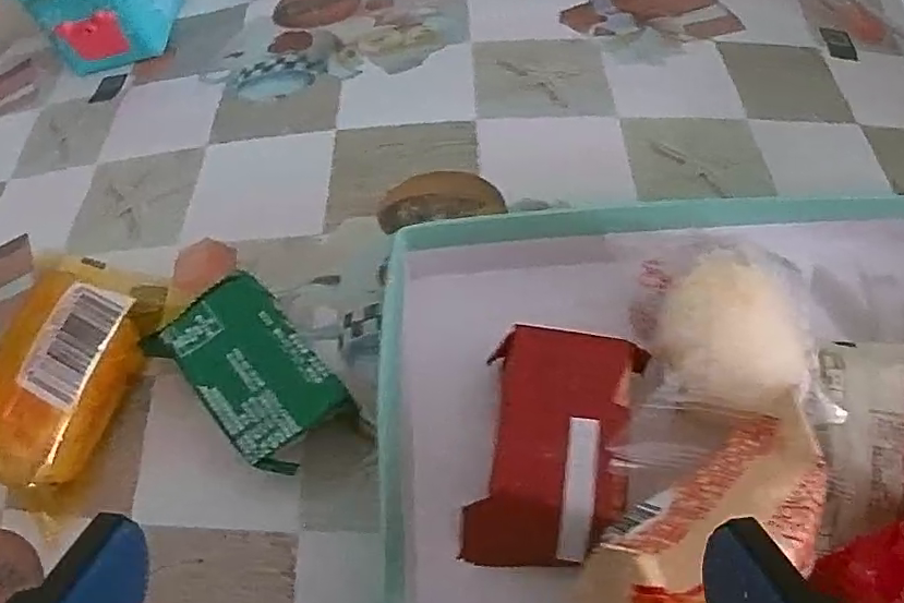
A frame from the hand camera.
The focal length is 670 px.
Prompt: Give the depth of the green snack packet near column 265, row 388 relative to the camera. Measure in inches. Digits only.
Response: 8.7

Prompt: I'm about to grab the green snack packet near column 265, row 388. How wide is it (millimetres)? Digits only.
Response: 41

